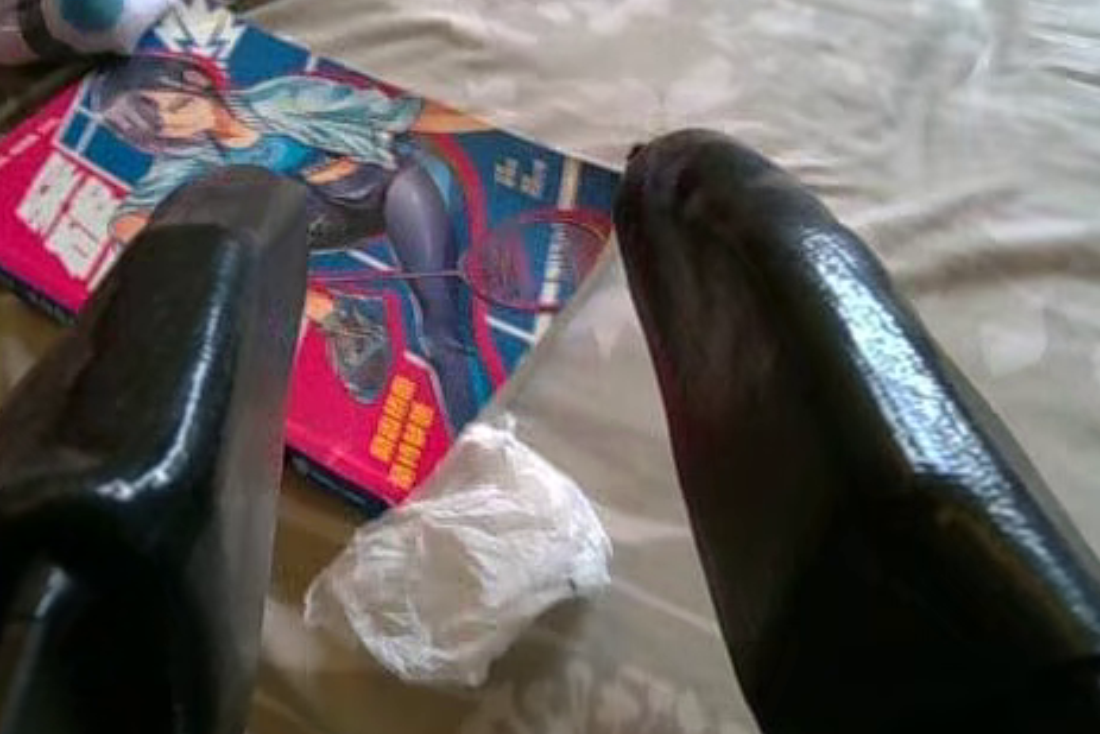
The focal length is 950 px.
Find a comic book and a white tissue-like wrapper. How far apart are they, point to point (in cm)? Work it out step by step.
Comic book: pixel (454, 229), depth ≈ 33.7 cm
White tissue-like wrapper: pixel (440, 583), depth ≈ 25.3 cm
Gap across the image ≈ 10.0 cm
Depth gap = 33.7 - 25.3 = 8.4 cm
Distance = sqrt(gap across the image^2 + depth gap^2) = sqrt(10.0^2 + 8.4^2) = 13.1 cm
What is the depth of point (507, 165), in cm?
35.5
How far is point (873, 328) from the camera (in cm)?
6.3
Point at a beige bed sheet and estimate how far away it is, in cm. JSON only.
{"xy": [951, 8], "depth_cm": 46.4}
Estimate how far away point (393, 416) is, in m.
0.29
